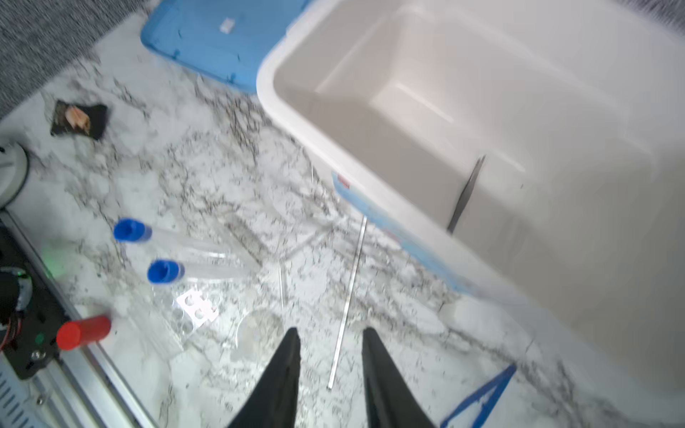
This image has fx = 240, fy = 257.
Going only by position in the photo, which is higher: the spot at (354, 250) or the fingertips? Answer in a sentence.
In the photo, the spot at (354, 250) appears higher than the fingertips.
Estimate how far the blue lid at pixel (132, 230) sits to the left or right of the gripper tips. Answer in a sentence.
With respect to the gripper tips, the lateral displacement of the blue lid at pixel (132, 230) is 13.9 cm to the left.
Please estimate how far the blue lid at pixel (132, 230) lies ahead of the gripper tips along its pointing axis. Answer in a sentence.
Looking down the gripper's axis, the fingertips are behind the blue lid at pixel (132, 230) by 8.3 cm.
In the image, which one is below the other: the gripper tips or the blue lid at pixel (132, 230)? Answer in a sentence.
In the image, the gripper tips are below the blue lid at pixel (132, 230).
